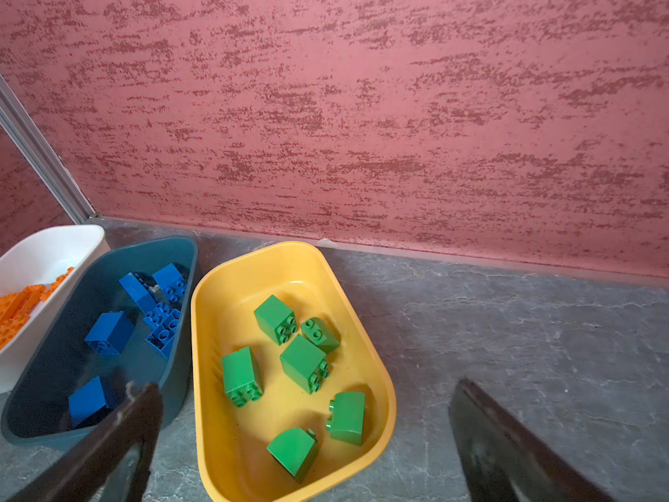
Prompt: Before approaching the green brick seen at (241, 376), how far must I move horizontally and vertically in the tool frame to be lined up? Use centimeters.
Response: Move 5.9 cm to the left and 17.1 cm down.

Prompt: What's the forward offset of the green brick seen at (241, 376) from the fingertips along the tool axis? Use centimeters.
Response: Roughly 14.5 cm.

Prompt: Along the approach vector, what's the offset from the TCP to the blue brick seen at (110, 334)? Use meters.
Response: It's 0.214 m.

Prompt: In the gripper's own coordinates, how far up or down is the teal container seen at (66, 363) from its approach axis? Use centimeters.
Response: Move 20.0 cm down.

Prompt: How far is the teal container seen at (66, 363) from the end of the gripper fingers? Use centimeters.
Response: I estimate 38.7 cm.

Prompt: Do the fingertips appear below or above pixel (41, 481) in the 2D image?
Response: The fingertips appear above pixel (41, 481) in the 2D image.

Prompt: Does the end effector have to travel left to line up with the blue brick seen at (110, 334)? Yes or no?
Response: Yes.

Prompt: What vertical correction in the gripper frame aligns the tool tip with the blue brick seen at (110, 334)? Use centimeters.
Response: The gripper's vertical error to the blue brick seen at (110, 334), expressed in its own frame, is 18.4 cm down.

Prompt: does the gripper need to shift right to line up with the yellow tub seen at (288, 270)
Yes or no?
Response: No.

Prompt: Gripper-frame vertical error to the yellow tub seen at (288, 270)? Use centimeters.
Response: The gripper's vertical error to the yellow tub seen at (288, 270), expressed in its own frame, is 14.1 cm down.

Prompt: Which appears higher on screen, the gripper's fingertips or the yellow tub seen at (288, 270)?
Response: In the picture, the yellow tub seen at (288, 270) appears higher than the gripper's fingertips.

